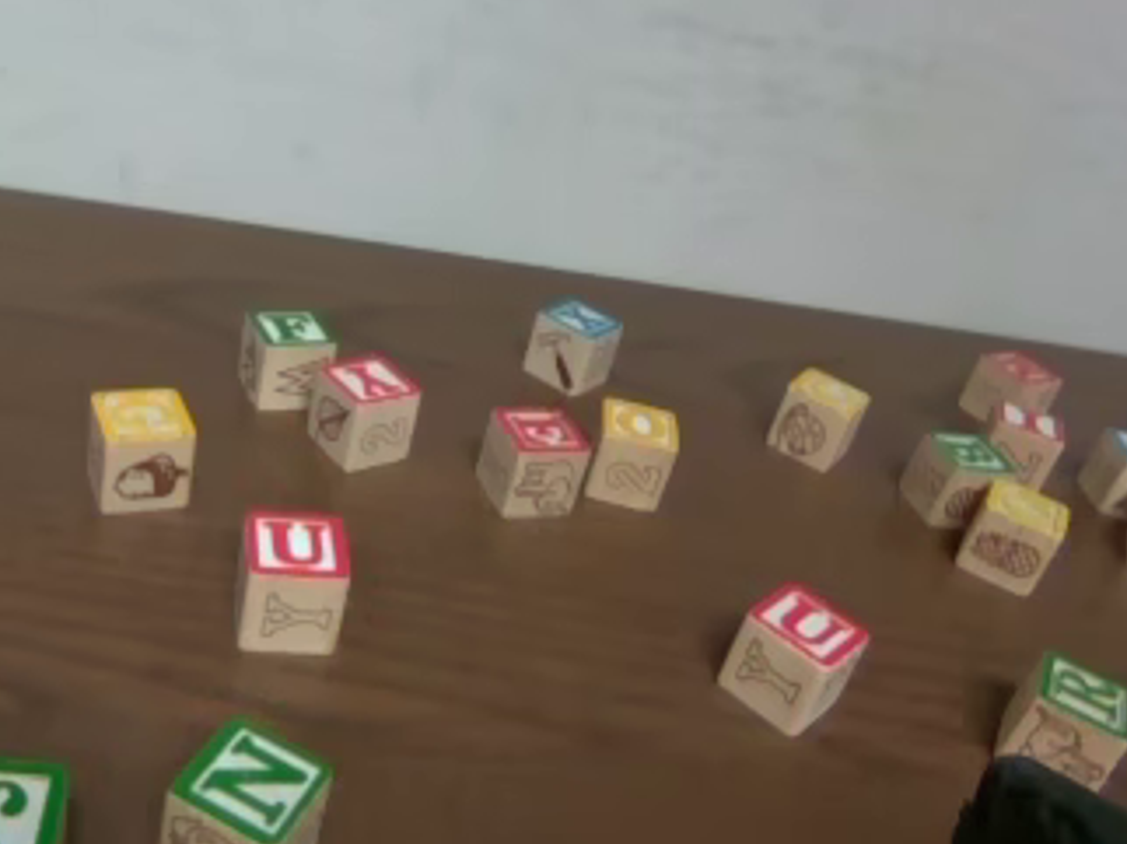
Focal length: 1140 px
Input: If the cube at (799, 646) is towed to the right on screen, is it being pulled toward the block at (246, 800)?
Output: no
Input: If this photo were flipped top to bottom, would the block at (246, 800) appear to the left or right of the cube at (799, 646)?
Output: left
